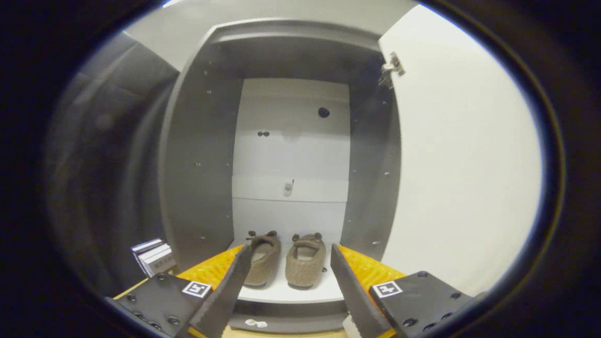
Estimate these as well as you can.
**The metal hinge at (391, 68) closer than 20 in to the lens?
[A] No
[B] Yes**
B

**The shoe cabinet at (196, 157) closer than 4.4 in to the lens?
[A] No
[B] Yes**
A

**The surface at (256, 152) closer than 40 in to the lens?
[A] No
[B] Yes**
B

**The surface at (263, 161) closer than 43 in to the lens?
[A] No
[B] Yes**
B

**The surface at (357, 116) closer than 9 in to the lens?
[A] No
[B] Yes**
A

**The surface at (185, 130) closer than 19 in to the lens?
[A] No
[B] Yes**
B

